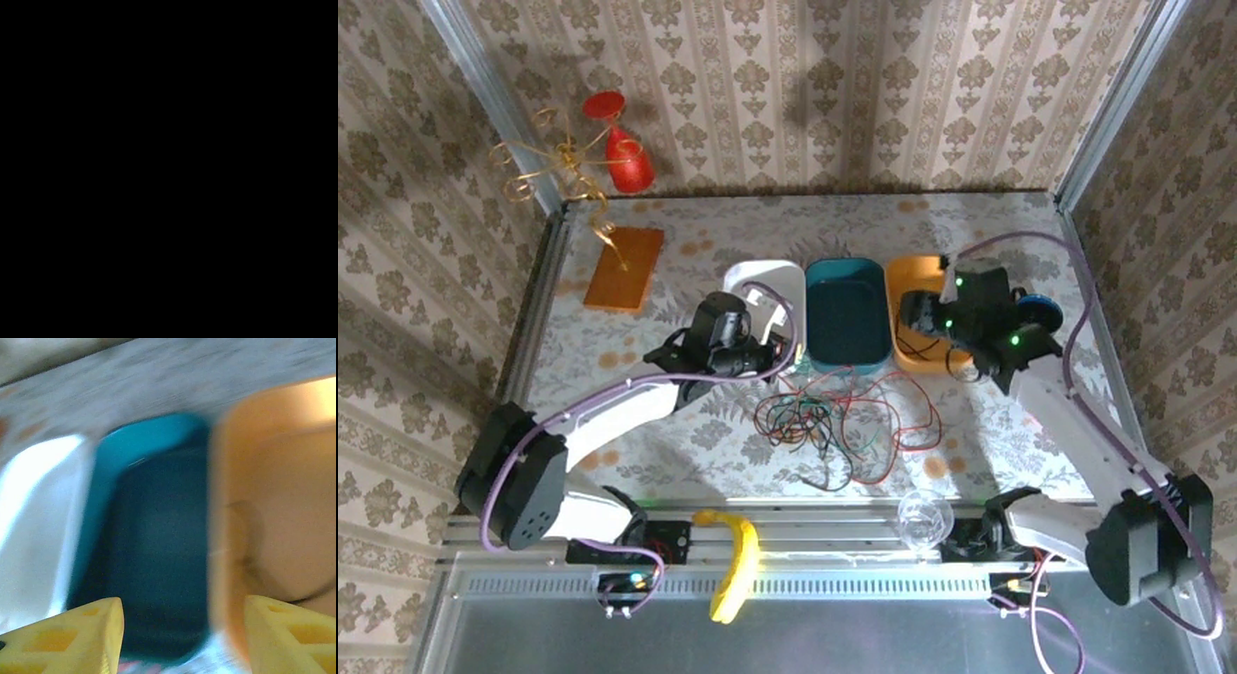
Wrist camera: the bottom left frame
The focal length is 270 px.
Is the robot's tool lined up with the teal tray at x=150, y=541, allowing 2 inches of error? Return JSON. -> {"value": false}
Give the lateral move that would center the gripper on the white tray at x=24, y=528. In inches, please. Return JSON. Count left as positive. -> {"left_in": 9.2}
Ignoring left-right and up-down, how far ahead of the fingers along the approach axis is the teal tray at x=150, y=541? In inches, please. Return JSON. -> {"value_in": 8.2}
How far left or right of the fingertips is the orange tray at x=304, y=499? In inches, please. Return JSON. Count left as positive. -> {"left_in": -4.9}
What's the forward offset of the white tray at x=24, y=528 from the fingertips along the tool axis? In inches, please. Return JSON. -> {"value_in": 11.4}
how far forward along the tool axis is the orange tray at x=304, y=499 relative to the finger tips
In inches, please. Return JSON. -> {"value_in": 7.0}
